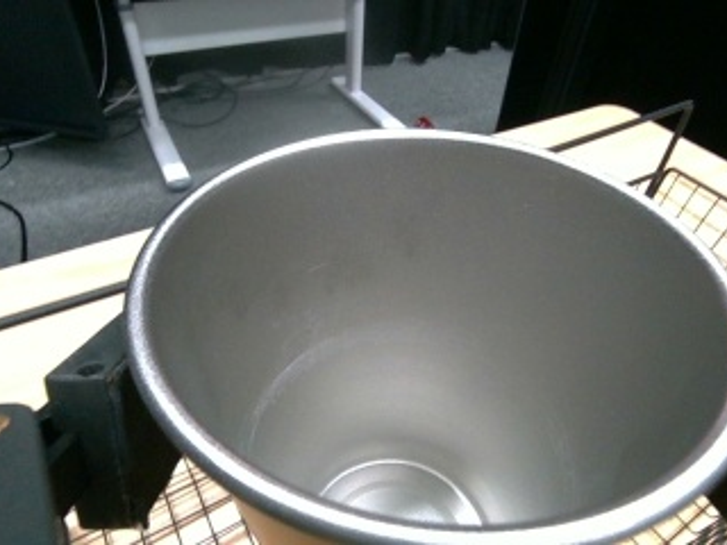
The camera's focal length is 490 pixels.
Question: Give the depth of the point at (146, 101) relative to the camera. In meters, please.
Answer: about 1.505 meters

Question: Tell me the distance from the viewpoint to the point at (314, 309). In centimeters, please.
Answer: about 10.3 centimeters

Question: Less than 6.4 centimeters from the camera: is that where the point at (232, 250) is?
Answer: no

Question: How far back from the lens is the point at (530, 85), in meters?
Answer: about 1.417 meters

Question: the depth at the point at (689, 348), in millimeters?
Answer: about 68 millimeters

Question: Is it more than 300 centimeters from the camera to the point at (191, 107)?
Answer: no

